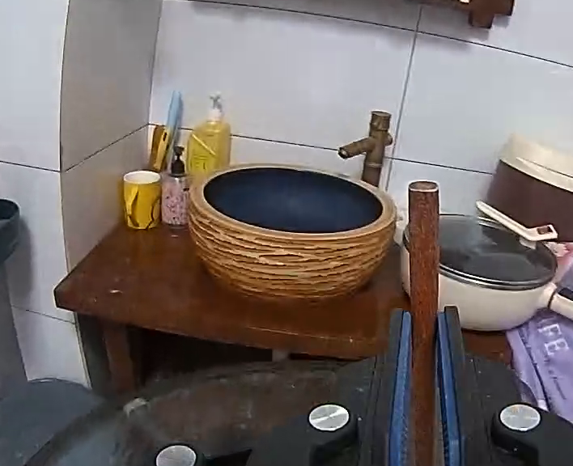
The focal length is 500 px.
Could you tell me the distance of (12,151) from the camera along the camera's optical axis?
785 millimetres

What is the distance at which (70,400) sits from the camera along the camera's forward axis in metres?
0.897

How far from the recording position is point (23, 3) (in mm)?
685

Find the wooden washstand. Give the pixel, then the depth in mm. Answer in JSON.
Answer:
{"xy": [169, 306], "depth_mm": 808}

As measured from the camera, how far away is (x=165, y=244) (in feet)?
3.289

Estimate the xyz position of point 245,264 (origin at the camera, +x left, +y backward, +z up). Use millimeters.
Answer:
(65, -784, -50)

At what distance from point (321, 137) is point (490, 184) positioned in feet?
1.302

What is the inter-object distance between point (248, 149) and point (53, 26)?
55.9 centimetres

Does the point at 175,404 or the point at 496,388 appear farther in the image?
the point at 175,404

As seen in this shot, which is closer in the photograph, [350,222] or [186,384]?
[186,384]

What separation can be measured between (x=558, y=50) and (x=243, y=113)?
2.458 ft

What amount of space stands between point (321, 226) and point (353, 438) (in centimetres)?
94.4

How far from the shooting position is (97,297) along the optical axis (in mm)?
800

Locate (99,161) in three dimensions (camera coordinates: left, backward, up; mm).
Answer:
(377, -929, 130)

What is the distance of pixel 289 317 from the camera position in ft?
2.644

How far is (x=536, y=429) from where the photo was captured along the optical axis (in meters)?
0.071

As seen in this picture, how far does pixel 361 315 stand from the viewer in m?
0.830

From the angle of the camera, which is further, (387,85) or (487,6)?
(387,85)
